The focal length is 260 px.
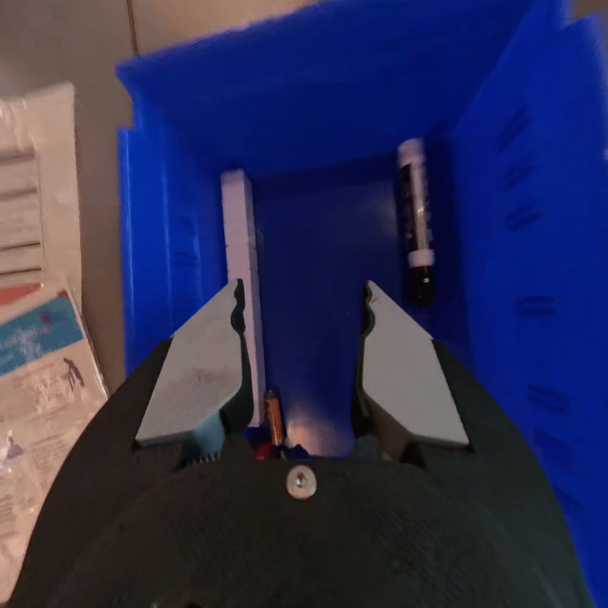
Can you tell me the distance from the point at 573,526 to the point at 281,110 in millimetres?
265

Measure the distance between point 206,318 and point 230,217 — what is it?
13.2 centimetres

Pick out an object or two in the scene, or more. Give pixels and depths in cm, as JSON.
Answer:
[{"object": "blue bin", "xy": [513, 231], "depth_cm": 13.9}, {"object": "long white bar", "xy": [239, 249], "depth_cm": 20.3}, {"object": "small orange cylinder", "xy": [275, 415], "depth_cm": 20.6}]

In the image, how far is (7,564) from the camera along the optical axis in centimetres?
26.0

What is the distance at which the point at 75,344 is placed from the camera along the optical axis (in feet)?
0.826

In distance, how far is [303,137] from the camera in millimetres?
186

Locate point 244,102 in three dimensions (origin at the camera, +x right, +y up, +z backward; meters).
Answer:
(-0.037, 0.124, -0.157)

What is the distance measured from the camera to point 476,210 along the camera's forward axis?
0.550 feet

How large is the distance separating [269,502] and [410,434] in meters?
0.035

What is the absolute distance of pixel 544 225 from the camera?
0.120 m

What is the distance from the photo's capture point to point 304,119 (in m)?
0.171

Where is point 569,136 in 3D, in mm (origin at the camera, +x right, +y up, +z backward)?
(110, 70, -106)

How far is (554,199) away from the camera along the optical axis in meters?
0.114

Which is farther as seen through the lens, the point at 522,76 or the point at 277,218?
the point at 277,218

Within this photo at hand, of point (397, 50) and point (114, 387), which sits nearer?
point (397, 50)

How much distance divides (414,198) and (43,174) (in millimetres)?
366

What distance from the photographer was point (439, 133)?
18.8 cm

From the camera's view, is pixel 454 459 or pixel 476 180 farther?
pixel 476 180
